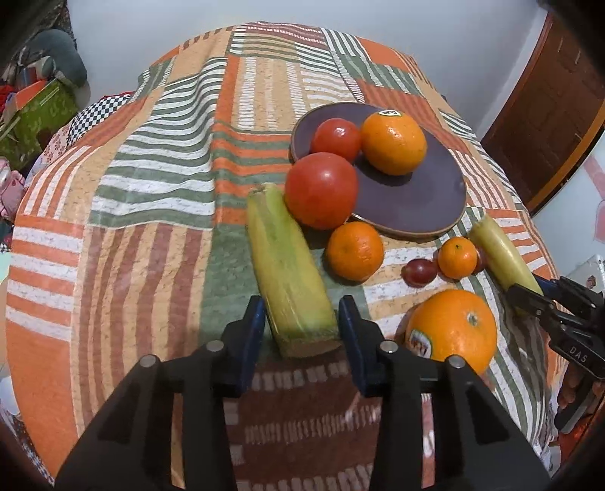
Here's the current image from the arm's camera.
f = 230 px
Question: Estimate depth: point column 433, row 165.
Answer: About 0.228 m.

Question: camera to point column 216, row 75 distance pls
Answer: About 0.235 m.

Question: Q: distance between point column 433, row 165 and point column 311, row 243?
Answer: About 0.182 m.

